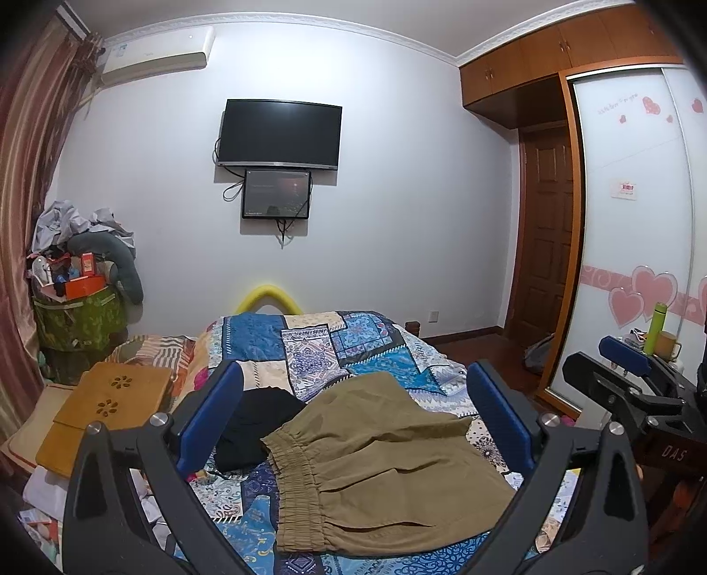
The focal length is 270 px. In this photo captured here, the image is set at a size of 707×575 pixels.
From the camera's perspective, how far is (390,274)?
187.5 centimetres

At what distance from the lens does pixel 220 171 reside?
4.445 ft

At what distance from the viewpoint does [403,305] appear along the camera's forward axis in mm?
1976

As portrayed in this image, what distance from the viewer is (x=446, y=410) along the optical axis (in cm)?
59.3

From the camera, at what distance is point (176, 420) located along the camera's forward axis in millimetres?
66

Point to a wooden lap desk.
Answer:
(106, 407)

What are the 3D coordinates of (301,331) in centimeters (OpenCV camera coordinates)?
(-18.5, 16.0, 91.8)

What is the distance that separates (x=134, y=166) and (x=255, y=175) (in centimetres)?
83.8

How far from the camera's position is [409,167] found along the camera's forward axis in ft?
5.716

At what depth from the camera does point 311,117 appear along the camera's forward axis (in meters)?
1.385

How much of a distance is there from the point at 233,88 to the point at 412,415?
1873 millimetres

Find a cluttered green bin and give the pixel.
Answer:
[80,319]

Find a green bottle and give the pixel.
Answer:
(656,327)

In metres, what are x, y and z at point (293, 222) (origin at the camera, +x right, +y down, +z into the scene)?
(-0.369, -0.375, 1.578)

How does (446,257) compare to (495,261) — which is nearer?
(446,257)

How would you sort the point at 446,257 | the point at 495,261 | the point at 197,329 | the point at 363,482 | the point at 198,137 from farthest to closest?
the point at 495,261 → the point at 446,257 → the point at 197,329 → the point at 198,137 → the point at 363,482

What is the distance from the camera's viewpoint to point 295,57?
129.7 centimetres

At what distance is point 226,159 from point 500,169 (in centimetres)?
218.3

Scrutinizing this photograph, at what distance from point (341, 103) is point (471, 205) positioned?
1.269 metres

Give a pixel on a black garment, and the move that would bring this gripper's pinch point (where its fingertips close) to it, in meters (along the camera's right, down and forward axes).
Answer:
[256,429], offset (-0.217, 0.285, 0.382)

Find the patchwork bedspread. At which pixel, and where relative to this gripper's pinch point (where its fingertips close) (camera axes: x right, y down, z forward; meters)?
(309, 341), offset (-0.151, 0.153, 0.761)

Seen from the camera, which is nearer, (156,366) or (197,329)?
(156,366)
